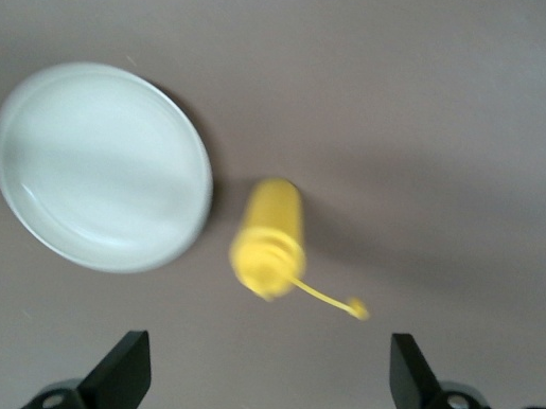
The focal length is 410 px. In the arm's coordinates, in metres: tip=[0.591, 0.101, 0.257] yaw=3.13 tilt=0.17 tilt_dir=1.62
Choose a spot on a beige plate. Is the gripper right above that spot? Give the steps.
Beige plate: pixel (101, 164)
Spot straight below the gripper: (284, 184)
Gap right in the image ≈ -0.177 m
Gap up in the image ≈ 0.019 m
Image right, in the arm's axes = (cos(yaw), sin(yaw)) = (cos(3.13), sin(3.13)) = (-1.000, 0.012)
Image up, in the arm's axes = (-sin(yaw), cos(yaw)) = (-0.012, -1.000)
Move = gap right · image right + gap up · image up = -0.177 · (-1.000, 0.012) + 0.019 · (-0.012, -1.000) = (0.177, -0.021) m
Target = tip + move = (0.591, 0.101) + (0.177, -0.021) = (0.768, 0.080) m
Length of the move = √(0.177² + (-0.021)²) = 0.178 m
Lined up (within 0.02 m)? 0.178 ≥ 0.02, so no
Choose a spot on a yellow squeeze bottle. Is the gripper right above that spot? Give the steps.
Yellow squeeze bottle: pixel (268, 235)
Spot straight below the gripper: (284, 184)
Gap right in the image ≈ -0.011 m
Gap up in the image ≈ -0.013 m
Image right, in the arm's axes = (cos(yaw), sin(yaw)) = (cos(3.13), sin(3.13)) = (-1.000, 0.012)
Image up, in the arm's axes = (-sin(yaw), cos(yaw)) = (-0.012, -1.000)
Move = gap right · image right + gap up · image up = -0.011 · (-1.000, 0.012) + (-0.013) · (-0.012, -1.000) = (0.011, 0.013) m
Target = tip + move = (0.591, 0.101) + (0.011, 0.013) = (0.602, 0.114) m
Length of the move = √(0.011² + 0.013²) = 0.017 m
Lined up (within 0.02 m)? 0.017 < 0.02, so yes
